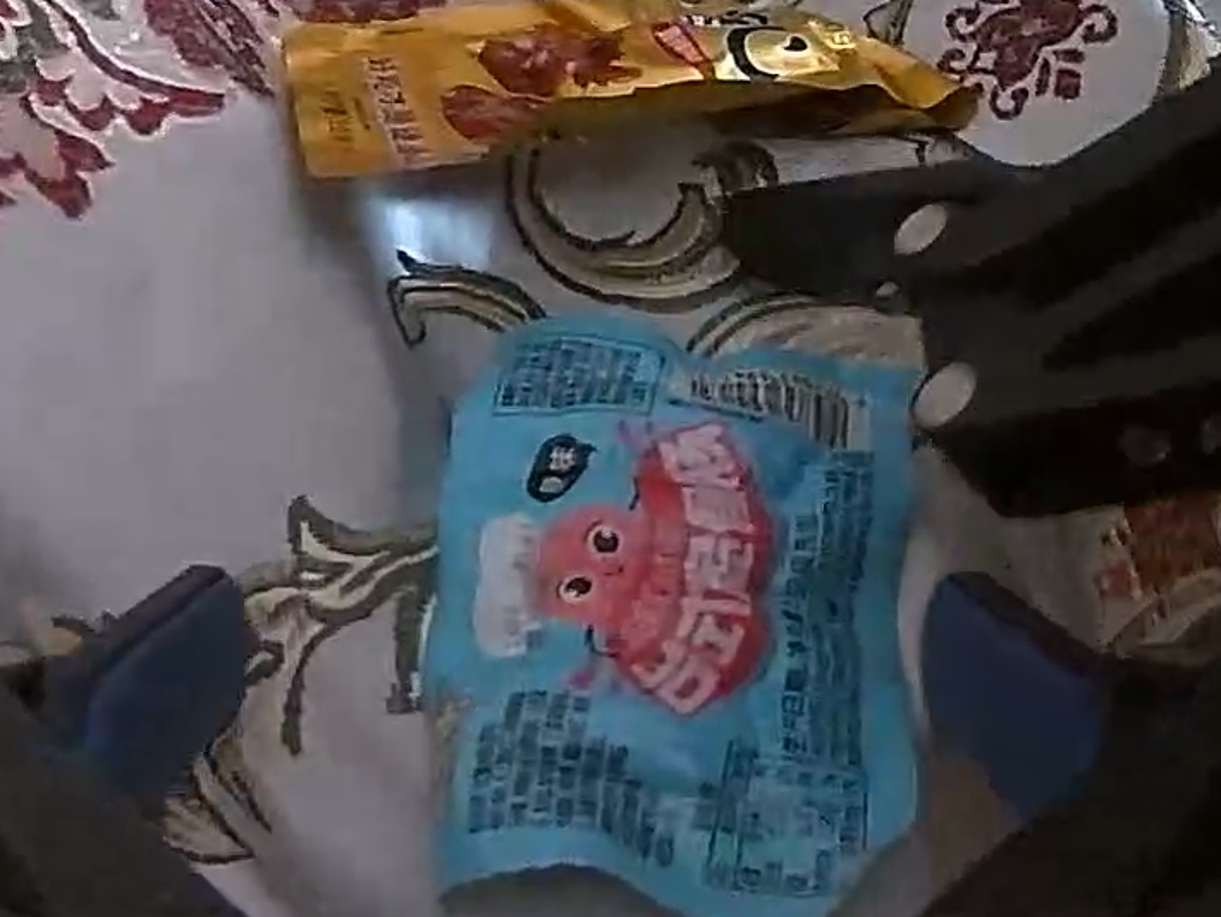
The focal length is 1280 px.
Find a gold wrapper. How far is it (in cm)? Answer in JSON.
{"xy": [465, 85], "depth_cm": 21.1}
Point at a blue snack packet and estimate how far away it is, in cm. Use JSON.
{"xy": [664, 611], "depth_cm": 15.4}
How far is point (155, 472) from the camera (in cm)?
16.2
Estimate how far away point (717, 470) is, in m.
0.17
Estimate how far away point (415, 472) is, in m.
0.18
